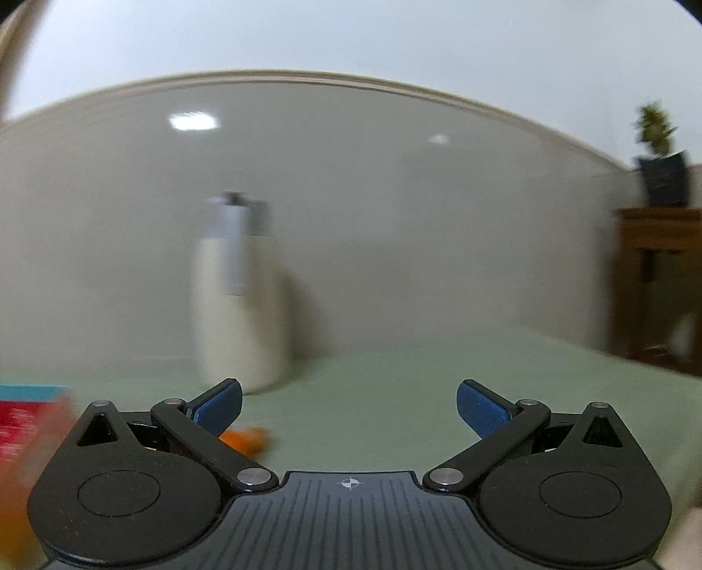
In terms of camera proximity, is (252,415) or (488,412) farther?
(252,415)

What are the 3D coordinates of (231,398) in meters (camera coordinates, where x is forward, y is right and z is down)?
(0.114, -0.044, 0.037)

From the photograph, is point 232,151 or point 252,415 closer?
point 252,415

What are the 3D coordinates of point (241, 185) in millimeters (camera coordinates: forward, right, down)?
(514, -186, -197)

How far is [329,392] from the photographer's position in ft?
1.377

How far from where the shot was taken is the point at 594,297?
830 mm

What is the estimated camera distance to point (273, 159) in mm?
524

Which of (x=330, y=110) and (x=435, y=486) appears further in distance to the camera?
(x=330, y=110)

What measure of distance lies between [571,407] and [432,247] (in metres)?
0.405

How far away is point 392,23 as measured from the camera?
56.0 centimetres

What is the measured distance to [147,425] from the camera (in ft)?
0.246

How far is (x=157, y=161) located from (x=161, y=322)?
11.20 inches

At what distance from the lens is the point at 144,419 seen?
7.7cm

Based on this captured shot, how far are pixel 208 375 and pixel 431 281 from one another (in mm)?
443

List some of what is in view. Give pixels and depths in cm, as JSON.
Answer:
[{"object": "orange", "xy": [246, 439], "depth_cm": 25.6}, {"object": "wooden stand", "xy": [629, 292], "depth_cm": 73.1}]

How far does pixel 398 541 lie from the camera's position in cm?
4.0

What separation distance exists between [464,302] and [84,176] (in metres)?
0.802

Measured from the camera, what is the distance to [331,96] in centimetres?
53.8
